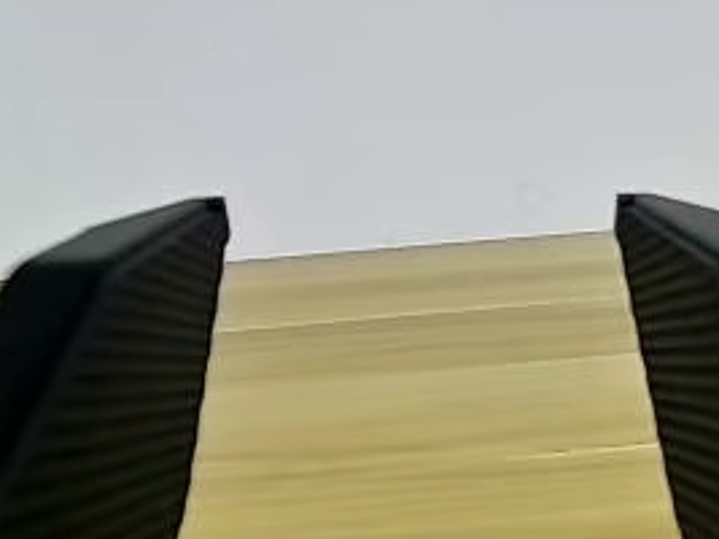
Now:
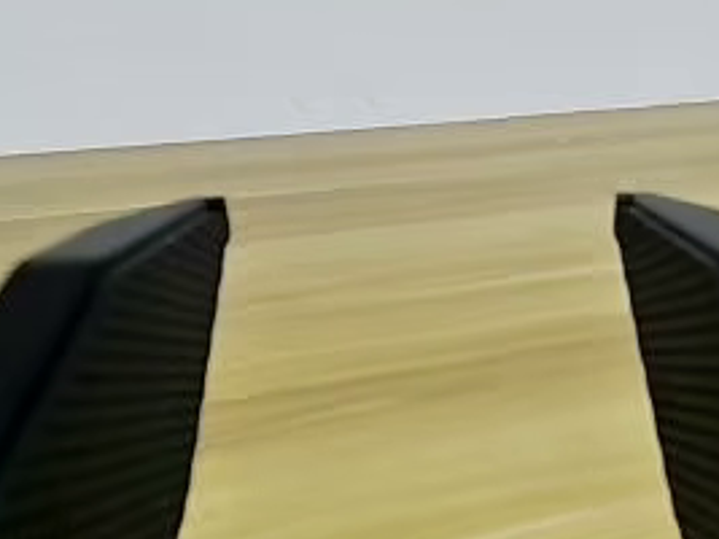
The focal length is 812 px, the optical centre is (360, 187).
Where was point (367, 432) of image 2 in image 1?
out of view
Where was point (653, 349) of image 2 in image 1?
on the gripper
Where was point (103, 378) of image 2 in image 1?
on the gripper
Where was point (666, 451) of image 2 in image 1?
on the gripper
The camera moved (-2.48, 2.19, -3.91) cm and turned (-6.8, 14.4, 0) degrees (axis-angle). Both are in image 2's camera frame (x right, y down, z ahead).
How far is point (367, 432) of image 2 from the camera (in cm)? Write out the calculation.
In image 1: out of view, so can't triangulate
Depth by eye ≈ 30.1 cm
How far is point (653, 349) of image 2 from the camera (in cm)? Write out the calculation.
In image 1: it moves with the camera, so can't triangulate
Depth by eye ≈ 8.8 cm
